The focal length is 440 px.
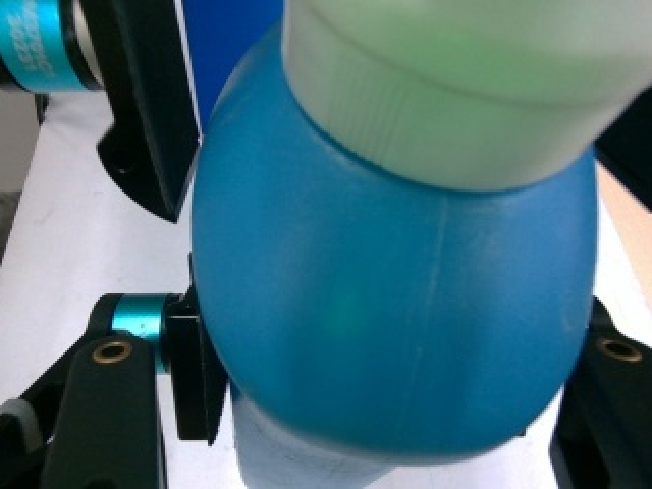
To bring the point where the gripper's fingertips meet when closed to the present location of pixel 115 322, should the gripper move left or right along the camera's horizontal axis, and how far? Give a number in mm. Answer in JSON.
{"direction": "left", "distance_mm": 36}

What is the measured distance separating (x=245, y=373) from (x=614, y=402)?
1.76 inches

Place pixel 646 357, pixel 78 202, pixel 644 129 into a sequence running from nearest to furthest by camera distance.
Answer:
pixel 646 357
pixel 644 129
pixel 78 202

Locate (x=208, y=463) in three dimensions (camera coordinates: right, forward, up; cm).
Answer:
(-7.4, 27.3, -13.8)

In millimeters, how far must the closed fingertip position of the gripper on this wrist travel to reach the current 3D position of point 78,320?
261

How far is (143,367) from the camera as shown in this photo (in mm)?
59

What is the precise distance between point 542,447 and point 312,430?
1.045 ft

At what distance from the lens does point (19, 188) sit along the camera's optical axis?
1.055 m

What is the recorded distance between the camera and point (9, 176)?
1.065 m

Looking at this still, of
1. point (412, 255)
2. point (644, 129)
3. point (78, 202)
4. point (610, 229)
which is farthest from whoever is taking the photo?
point (610, 229)

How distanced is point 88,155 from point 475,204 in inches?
15.47

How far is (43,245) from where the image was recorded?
321 millimetres

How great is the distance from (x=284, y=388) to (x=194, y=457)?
26.5cm

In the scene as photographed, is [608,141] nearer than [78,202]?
Yes

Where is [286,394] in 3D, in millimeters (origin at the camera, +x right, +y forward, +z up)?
(-5, 49, -17)

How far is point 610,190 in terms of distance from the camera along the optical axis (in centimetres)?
45.0

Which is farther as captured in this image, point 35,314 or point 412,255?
point 35,314

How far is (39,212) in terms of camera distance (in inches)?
13.12

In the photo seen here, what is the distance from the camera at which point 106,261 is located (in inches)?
12.71

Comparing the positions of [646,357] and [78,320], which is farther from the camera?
[78,320]

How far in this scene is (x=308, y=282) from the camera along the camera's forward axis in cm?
4.6

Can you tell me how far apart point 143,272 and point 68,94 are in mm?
201

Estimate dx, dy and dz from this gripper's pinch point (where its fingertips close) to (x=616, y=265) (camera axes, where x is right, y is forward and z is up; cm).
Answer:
(24.1, 27.5, -1.1)

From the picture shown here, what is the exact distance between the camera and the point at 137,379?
2.21 inches

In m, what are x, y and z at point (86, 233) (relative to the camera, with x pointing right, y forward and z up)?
(-0.187, 0.331, 0.009)

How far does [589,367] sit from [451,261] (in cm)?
3.3

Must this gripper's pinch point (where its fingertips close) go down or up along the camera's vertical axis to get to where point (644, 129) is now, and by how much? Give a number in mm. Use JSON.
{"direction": "up", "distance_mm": 28}
